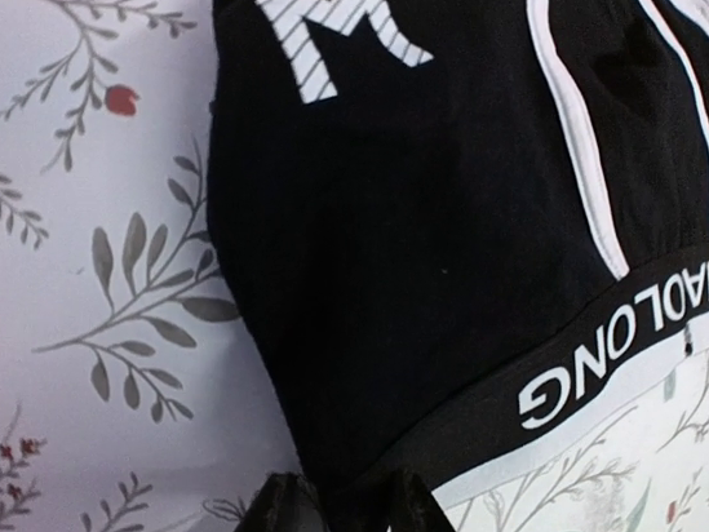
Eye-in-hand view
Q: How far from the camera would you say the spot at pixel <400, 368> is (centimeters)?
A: About 9.8 cm
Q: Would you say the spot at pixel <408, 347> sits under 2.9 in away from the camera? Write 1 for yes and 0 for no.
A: 0
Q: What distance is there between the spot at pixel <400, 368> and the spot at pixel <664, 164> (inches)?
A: About 5.1 in
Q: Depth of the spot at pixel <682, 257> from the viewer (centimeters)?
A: About 14.4 cm
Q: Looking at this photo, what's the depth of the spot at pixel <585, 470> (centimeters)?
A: About 12.4 cm
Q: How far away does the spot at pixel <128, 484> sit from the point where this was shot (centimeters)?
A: About 8.4 cm
